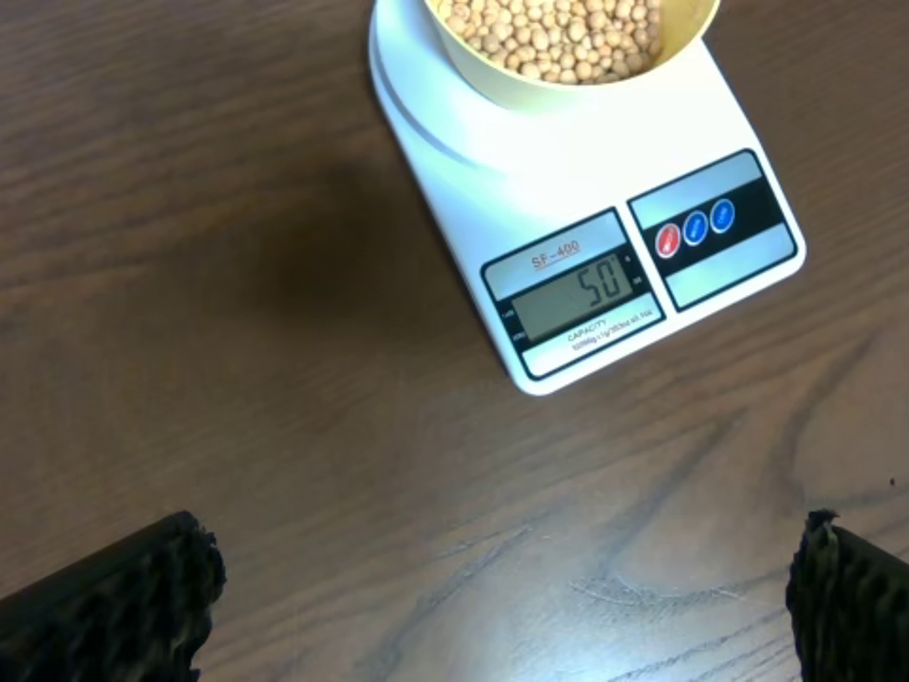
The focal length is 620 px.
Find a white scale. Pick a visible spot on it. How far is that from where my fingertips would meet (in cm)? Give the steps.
Where the fingertips would meet: pixel (506, 559), depth ≈ 9.5 cm
White scale: pixel (614, 216), depth ≈ 27.3 cm
Ahead = object depth − fingertip depth = 27.3 − 9.5 = 17.8 cm
Right of the fingertips ≈ 4.6 cm
Down from the fingertips ≈ -8.9 cm
Total distance = √(ahead² + right² + down²) = √(17.8² + 4.6² + (-8.9)²) = 20.4 cm
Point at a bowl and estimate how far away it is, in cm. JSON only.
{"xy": [521, 93], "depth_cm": 22.7}
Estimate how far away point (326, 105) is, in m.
0.295
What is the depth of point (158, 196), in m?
0.281
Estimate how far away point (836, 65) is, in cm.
32.2
